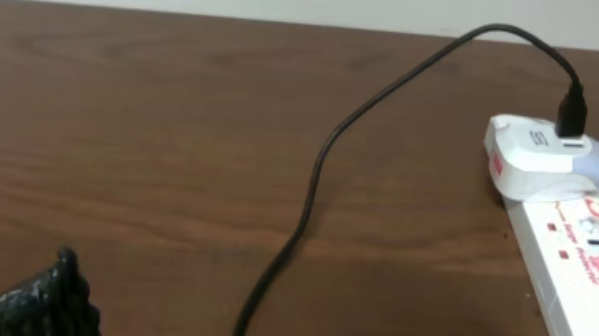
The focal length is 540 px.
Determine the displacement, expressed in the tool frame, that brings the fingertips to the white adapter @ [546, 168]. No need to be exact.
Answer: 5 in to the right; 4 in down; 8 in forward
